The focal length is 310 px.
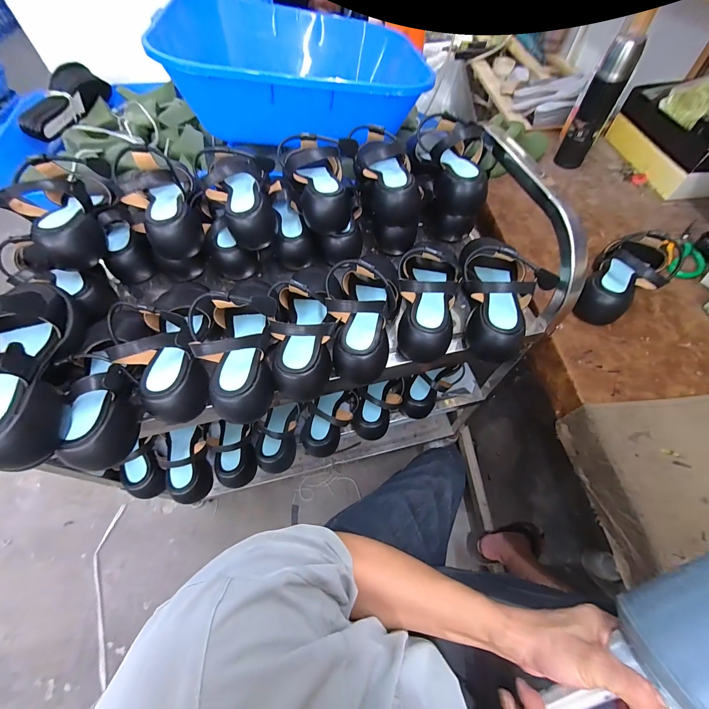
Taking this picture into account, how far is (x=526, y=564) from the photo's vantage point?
68.3cm

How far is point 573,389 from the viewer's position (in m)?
0.495

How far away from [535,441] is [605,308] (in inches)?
28.73

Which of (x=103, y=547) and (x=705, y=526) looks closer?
(x=705, y=526)

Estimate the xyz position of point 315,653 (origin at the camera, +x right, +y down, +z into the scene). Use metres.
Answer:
(-0.022, 0.172, 0.181)

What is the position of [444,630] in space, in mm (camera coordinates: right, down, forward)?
(93, 285, 325)

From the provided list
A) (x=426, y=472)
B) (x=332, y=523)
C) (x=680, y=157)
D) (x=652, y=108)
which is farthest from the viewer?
(x=652, y=108)

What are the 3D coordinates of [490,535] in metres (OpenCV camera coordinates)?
(0.352, 0.470, 0.815)

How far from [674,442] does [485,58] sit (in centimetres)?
151.5

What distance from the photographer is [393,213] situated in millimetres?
530

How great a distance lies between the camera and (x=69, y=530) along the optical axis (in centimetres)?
103.8

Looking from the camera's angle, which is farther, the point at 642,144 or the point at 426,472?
the point at 642,144

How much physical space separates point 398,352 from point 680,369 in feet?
1.488

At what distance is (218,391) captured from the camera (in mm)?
392

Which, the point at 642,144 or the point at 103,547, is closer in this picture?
the point at 642,144

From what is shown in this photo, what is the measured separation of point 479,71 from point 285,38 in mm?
737

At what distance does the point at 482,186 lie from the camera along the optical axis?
52.3 cm

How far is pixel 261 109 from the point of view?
2.222 ft

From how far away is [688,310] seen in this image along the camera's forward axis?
56.6 cm

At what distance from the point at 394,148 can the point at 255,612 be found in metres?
0.573

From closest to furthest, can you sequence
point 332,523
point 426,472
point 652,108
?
point 332,523
point 426,472
point 652,108

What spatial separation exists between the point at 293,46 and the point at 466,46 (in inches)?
31.82

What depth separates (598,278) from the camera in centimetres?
53.5
